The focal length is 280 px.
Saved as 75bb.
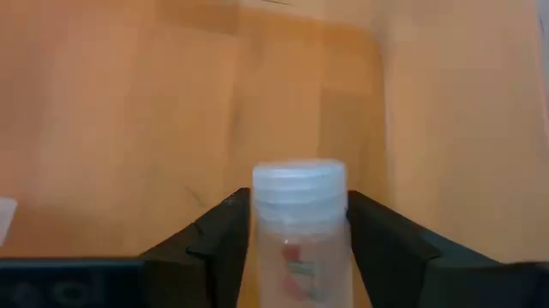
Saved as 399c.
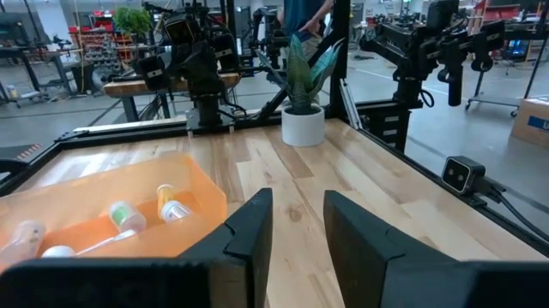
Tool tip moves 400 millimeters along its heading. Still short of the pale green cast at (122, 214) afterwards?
No

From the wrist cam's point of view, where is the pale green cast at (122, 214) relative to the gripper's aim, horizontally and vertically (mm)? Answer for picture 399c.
Adjust 221 millimeters to the left and 148 millimeters down.

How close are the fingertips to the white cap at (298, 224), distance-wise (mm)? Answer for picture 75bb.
approx 18 millimeters

